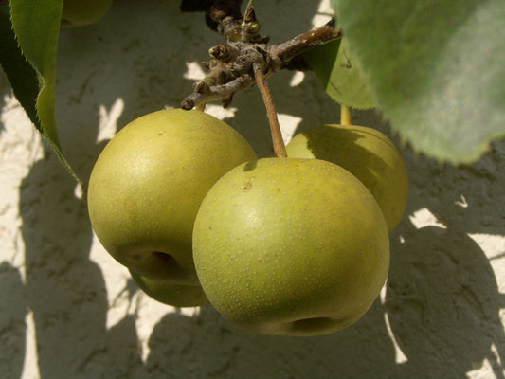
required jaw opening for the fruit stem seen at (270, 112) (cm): 0.4
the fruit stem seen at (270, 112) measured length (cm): 3.6
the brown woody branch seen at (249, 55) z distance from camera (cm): 29.5
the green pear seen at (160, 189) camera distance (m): 0.258
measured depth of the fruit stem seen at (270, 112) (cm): 27.5
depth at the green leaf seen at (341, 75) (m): 0.316
